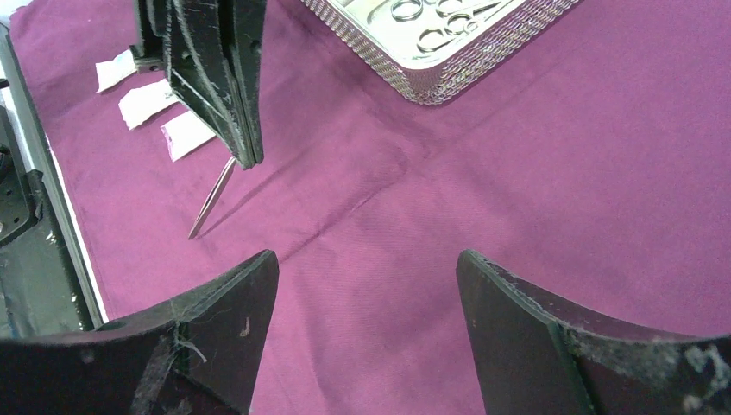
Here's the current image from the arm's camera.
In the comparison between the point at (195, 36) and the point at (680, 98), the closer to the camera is the point at (195, 36).
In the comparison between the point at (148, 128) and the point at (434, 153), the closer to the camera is the point at (434, 153).
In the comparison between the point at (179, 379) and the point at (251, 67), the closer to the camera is the point at (179, 379).
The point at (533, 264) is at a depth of 266 mm.
